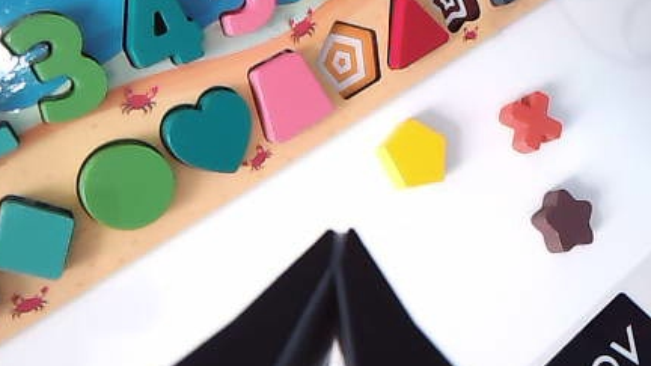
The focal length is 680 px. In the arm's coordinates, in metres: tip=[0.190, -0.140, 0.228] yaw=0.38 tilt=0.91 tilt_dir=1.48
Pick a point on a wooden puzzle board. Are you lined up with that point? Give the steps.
Wooden puzzle board: pixel (39, 172)
Where the gripper would land, going straight down: (179, 315)
Gap right in the image: about -0.059 m
Gap up in the image: about 0.048 m
Image right, in the arm's axes = (cos(yaw), sin(yaw)) = (cos(0.38), sin(0.38)) = (0.929, 0.371)
Image up, in the arm's axes = (-sin(yaw), cos(yaw)) = (-0.371, 0.929)
Move = gap right * image right + gap up * image up = -0.059 * (0.929, 0.371) + 0.048 * (-0.371, 0.929) = (-0.073, 0.023) m
New position = tip + move = (0.190, -0.140) + (-0.073, 0.023) = (0.117, -0.117) m
Distance to move = sqrt((-0.073)^2 + 0.023^2) = 0.077 m
Lined up (within 0.02 m)? 0.077 >= 0.02, so no
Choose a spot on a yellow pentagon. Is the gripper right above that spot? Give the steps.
Yellow pentagon: pixel (412, 154)
Where the gripper would land, going straight down: (179, 315)
Gap right in the image: about 0.101 m
Gap up in the image: about 0.078 m
Image right, in the arm's axes = (cos(yaw), sin(yaw)) = (cos(0.38), sin(0.38)) = (0.929, 0.371)
Image up, in the arm's axes = (-sin(yaw), cos(yaw)) = (-0.371, 0.929)
Move = gap right * image right + gap up * image up = 0.101 * (0.929, 0.371) + 0.078 * (-0.371, 0.929) = (0.065, 0.110) m
New position = tip + move = (0.190, -0.140) + (0.065, 0.110) = (0.255, -0.030) m
Distance to move = sqrt(0.065^2 + 0.110^2) = 0.128 m
Lined up (within 0.02 m)? 0.128 >= 0.02, so no
